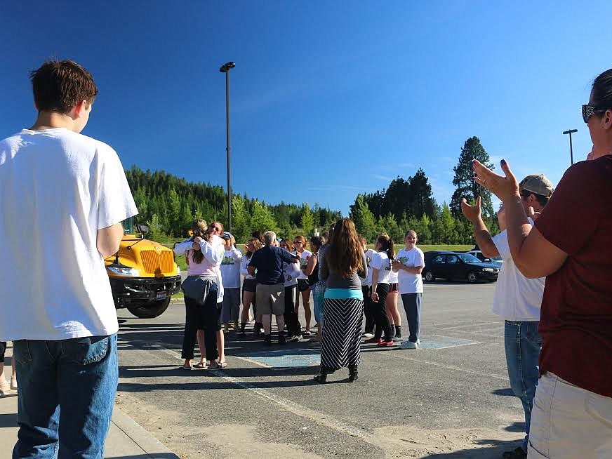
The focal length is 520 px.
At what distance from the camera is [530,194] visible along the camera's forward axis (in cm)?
381

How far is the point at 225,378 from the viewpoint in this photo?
262 inches

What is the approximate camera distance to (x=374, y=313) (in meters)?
9.45

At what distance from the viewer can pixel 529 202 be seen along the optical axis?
150 inches

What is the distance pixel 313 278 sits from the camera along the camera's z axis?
387 inches

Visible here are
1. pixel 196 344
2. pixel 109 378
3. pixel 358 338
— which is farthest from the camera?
pixel 196 344

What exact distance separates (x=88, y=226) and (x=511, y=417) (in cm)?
451

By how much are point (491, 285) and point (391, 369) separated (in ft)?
56.1

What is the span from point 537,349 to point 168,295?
9.47m

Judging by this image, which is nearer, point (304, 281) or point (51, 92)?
point (51, 92)

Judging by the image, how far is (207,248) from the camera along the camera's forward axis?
678cm

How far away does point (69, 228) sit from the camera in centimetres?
200

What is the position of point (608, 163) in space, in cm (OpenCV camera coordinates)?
(99, -21, 173)

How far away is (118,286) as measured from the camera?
1077 centimetres

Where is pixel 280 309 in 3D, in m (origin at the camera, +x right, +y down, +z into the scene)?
(-0.46, 1.43, 9.31)

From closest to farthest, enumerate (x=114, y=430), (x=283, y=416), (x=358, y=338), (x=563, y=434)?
1. (x=563, y=434)
2. (x=114, y=430)
3. (x=283, y=416)
4. (x=358, y=338)

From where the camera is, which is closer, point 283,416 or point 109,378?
point 109,378

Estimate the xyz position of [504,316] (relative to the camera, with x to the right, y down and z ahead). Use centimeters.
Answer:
(151, 67, 403)

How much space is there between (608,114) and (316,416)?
4.04 m

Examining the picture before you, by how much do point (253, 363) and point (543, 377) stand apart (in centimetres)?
616

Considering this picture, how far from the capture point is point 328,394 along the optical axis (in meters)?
5.92

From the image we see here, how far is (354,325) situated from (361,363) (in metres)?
1.16
